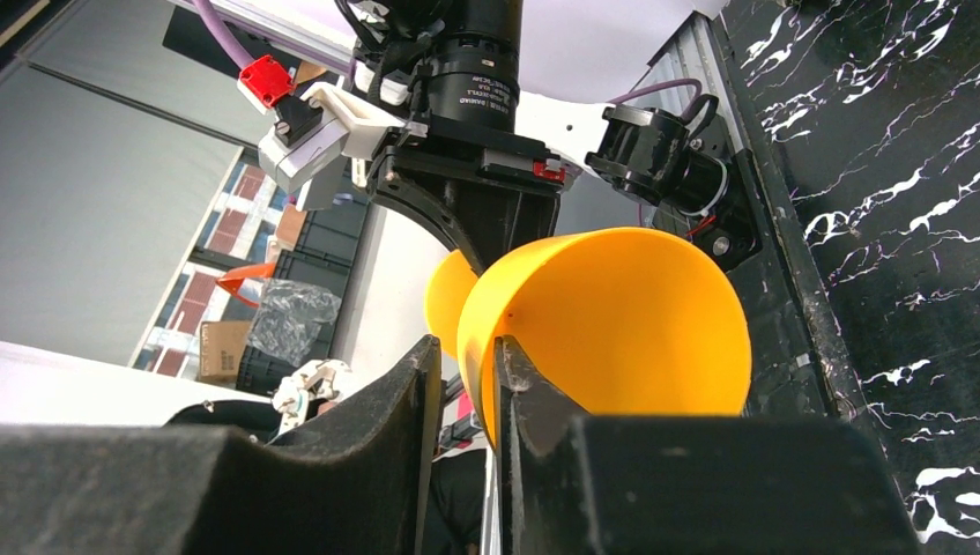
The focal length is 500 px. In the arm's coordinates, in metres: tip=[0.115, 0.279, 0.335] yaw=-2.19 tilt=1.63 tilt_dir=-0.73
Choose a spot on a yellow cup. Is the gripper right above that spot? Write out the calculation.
Yellow cup: at (614, 301)
Spot straight below the gripper: (655, 402)
Gap right in the picture ≈ 0.013 m (measured in the arm's xy plane; from this camera angle, the point appears left of the landing spot)
Gap up in the picture ≈ 0.028 m
Picture right, in the arm's axes = (cos(yaw), sin(yaw)) = (cos(-2.19), sin(-2.19)) = (-0.580, -0.814)
Picture up, in the arm's axes = (-sin(yaw), cos(yaw)) = (0.814, -0.580)
Move = gap right · picture right + gap up · picture up = 0.013 · (-0.580, -0.814) + 0.028 · (0.814, -0.580) = (0.015, -0.027) m
Goal = tip + move = (0.115, 0.279) + (0.015, -0.027) = (0.130, 0.252) m
Length of the move = √(0.015² + (-0.027)²) = 0.031 m
Lined up (within 0.02 m)? 0.031 ≥ 0.02, so no
